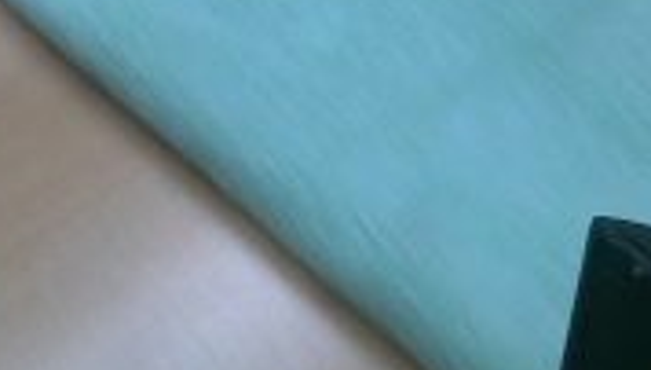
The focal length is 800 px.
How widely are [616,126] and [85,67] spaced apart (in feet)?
0.362

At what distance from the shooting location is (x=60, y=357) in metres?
0.131

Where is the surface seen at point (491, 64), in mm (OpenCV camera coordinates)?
(34, -25, 180)

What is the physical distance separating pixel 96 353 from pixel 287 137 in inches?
2.28

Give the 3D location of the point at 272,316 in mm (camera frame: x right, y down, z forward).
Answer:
(-10, 24, 142)

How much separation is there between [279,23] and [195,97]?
0.027 meters

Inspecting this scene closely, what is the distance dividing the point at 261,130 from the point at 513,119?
0.052 meters

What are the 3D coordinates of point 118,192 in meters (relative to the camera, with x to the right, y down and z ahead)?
(-0.040, 0.001, 0.150)

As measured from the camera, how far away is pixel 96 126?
15.7 cm

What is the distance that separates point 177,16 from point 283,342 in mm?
77

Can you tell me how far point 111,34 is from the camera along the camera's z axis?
168mm

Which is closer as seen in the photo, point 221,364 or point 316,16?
point 221,364

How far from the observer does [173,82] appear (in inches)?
6.47

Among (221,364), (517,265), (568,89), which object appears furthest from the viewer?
(568,89)

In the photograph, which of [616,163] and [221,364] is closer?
[221,364]

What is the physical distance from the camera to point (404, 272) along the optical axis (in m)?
0.151

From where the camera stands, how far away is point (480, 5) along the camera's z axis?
0.620 feet

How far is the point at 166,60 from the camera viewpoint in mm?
167

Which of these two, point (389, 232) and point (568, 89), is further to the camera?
point (568, 89)

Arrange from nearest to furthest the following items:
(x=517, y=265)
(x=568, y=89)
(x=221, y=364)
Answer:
(x=221, y=364) → (x=517, y=265) → (x=568, y=89)

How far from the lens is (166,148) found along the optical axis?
0.157 metres

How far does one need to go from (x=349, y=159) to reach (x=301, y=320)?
0.119ft

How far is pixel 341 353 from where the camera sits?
0.141 meters
